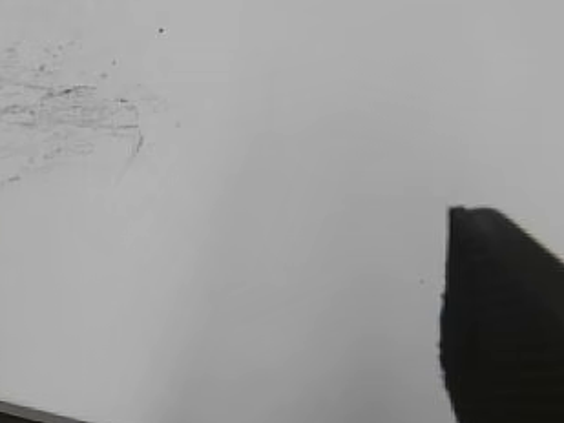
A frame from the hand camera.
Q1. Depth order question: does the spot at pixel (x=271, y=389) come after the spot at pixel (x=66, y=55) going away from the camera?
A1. Nope.

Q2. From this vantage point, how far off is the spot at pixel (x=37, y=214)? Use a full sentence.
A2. Looking through the camera, the spot at pixel (x=37, y=214) is about 37.6 cm away.

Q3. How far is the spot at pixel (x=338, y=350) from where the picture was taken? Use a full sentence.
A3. The camera is separated from the spot at pixel (x=338, y=350) by 36.7 cm.

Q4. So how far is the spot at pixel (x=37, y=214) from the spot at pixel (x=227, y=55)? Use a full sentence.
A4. A straight line from the spot at pixel (x=37, y=214) to the spot at pixel (x=227, y=55) would be 12.1 cm long.

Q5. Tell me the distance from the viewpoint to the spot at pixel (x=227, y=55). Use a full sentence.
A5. The spot at pixel (x=227, y=55) has a depth from the camera of 43.0 cm.

